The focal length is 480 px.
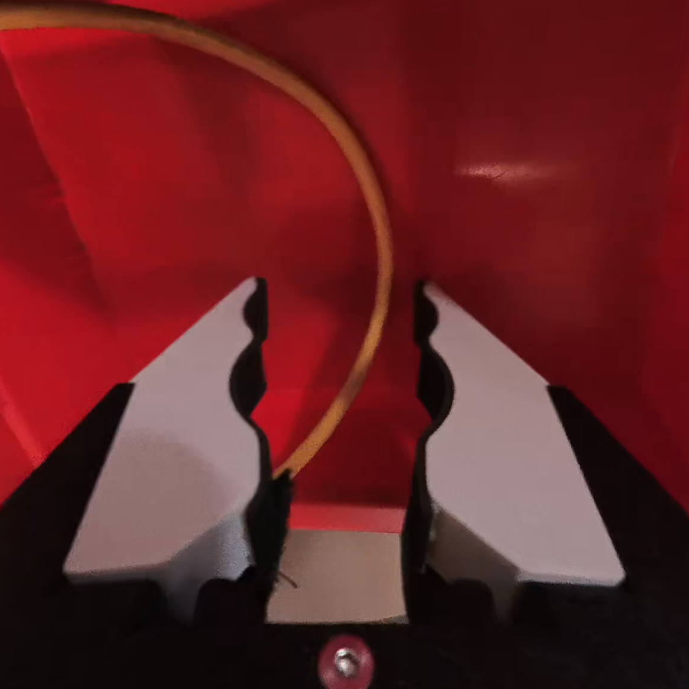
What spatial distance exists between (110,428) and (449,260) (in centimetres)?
10.7

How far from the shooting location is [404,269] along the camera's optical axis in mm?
152

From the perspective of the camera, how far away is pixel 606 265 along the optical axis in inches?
5.60

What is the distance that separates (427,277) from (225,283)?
0.069 meters

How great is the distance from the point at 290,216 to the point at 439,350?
0.238 ft

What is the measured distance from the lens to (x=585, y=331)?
15.3cm

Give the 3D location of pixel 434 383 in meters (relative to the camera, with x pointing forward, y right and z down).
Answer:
(0.104, 0.019, 0.008)

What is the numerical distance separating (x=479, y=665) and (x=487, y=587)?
17 millimetres

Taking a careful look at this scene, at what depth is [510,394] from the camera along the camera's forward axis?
92 millimetres

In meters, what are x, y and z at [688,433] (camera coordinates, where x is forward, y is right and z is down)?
(0.131, 0.093, 0.024)

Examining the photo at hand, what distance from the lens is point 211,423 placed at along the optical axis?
8.4cm

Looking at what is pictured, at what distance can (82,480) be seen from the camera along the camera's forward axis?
0.242ft

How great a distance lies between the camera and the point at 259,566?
78 millimetres

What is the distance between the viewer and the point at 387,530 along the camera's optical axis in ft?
0.478

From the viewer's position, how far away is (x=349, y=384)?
0.142m

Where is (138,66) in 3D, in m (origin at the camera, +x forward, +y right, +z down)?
(0.133, -0.058, -0.079)
